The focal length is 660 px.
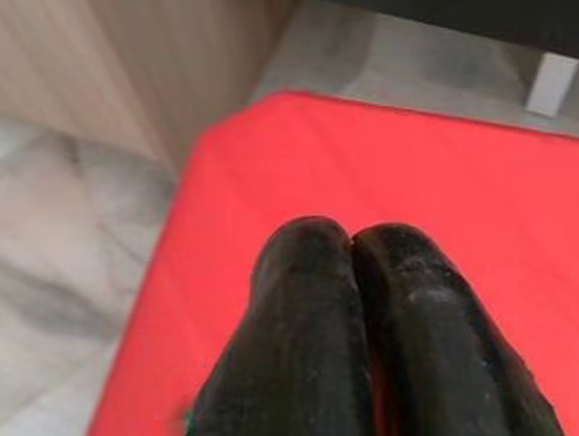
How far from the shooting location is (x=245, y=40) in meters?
0.815

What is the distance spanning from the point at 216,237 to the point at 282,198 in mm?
38

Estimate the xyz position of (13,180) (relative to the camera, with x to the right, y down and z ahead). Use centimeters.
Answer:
(-37.0, -5.0, 88.8)

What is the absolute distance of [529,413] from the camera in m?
0.060

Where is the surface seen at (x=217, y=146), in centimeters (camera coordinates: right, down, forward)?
(-3.7, -3.7, 33.9)

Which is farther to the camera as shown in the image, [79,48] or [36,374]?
[36,374]

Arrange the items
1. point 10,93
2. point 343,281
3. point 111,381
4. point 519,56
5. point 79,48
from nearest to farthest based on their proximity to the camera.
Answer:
point 343,281
point 111,381
point 79,48
point 10,93
point 519,56

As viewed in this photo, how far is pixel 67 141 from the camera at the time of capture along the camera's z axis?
904 millimetres

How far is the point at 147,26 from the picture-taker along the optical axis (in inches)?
23.98

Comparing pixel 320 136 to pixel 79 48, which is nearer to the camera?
pixel 320 136

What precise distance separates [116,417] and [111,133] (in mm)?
502

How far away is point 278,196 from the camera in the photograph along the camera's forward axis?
1.056 ft

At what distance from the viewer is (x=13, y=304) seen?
810 millimetres

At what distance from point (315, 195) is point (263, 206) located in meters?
0.026

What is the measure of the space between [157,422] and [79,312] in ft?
1.817

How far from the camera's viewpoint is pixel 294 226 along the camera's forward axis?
0.289 ft

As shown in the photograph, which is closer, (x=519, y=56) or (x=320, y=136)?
(x=320, y=136)

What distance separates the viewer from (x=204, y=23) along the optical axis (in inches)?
27.78

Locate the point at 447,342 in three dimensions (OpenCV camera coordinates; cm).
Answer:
(1.5, 1.2, 6.3)

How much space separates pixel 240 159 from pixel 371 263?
25.8 centimetres

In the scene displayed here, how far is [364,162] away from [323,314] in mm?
264

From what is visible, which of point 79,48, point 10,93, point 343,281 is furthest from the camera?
point 10,93

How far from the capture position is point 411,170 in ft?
1.049
